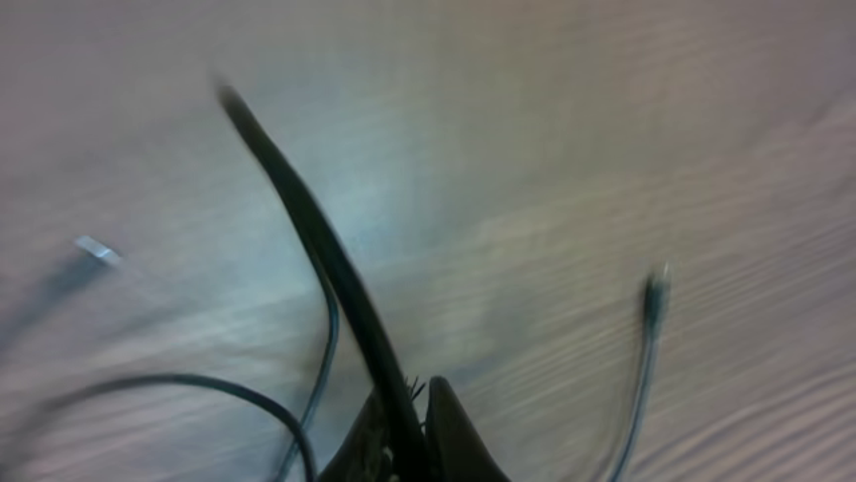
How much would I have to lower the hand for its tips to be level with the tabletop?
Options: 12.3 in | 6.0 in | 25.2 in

6.0 in

